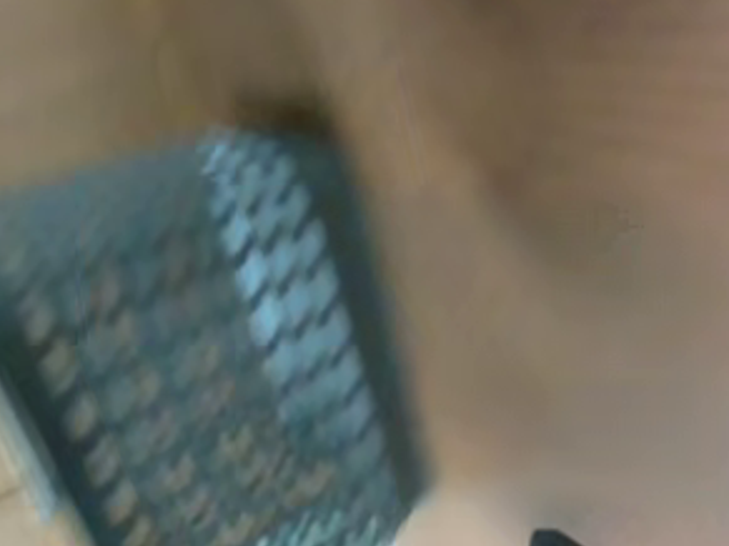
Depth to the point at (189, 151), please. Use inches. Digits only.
23.8
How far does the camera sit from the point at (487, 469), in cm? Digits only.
59.0
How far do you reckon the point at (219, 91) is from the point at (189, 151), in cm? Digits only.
17.5
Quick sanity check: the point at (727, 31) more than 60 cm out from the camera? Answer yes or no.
No.
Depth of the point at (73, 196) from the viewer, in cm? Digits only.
53.9
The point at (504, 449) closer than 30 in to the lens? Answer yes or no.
Yes.
